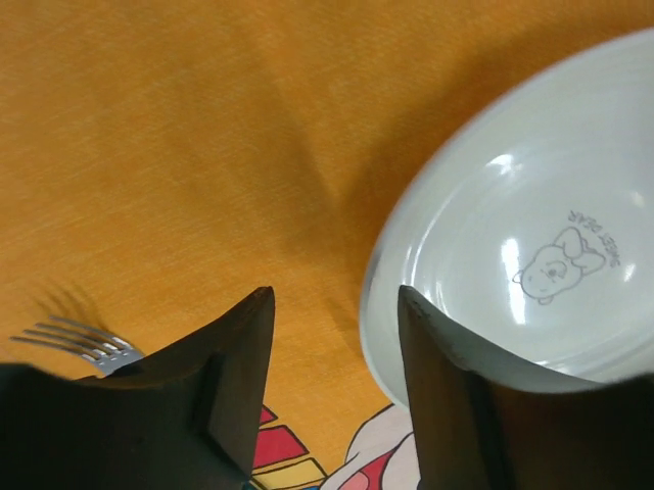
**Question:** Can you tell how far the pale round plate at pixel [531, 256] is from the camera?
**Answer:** 0.177 meters

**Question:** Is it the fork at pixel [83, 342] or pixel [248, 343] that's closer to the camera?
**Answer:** Pixel [248, 343]

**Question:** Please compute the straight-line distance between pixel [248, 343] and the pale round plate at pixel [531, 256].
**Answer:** 0.133 meters

